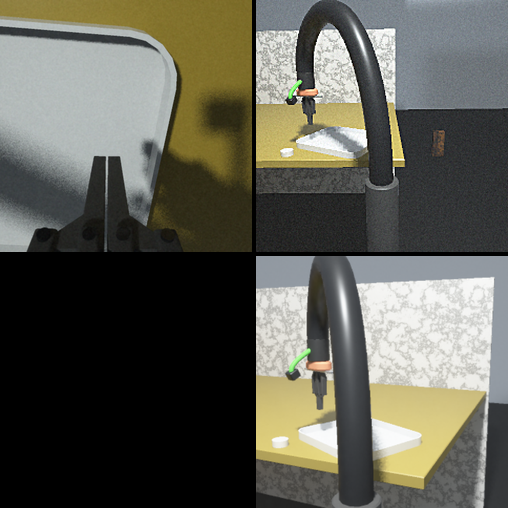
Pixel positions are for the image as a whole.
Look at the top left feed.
Query: From this vantage point, how far off is the tray at pixel [45, 123]? Use a full sentence.
Result: From the look of it, the tray at pixel [45, 123] is 19.8 centimetres from the camera.
Query: Let me know the depth of pixel [82, 36]. Use a full sentence.
Result: From where the picture was taken, pixel [82, 36] is about 16.7 centimetres away.
Query: Taking depth into account, what's the distance between the tray at pixel [45, 123] and pixel [91, 53]? Use a full sentence.
Result: The direct distance between the tray at pixel [45, 123] and pixel [91, 53] works out to 7.2 centimetres.
Query: Measure pixel [22, 150] to pixel [195, 248], straight line. Tell me briefly.
Result: The Euclidean distance from pixel [22, 150] to pixel [195, 248] measures 23.7 centimetres.
Query: Out of pixel [48, 18] and pixel [195, 248], which is closer in? Use a full sentence.
Result: In this photo, of pixel [48, 18] and pixel [195, 248], the one closer to the camera is pixel [48, 18].
Query: what is distance of pixel [91, 53] to the camera
Use a full sentence.
Result: The estimated depth of pixel [91, 53] from the camera is 17.3 centimetres.
Query: Let me know the depth of pixel [108, 40]. Tell me briefly.
Result: Pixel [108, 40] appears at a camera distance of 17.0 centimetres.
Query: If I'm looking through this camera, how far away is pixel [221, 41]? Use a full sentence.
Result: The distance between the camera and pixel [221, 41] comes out to 17.8 centimetres.
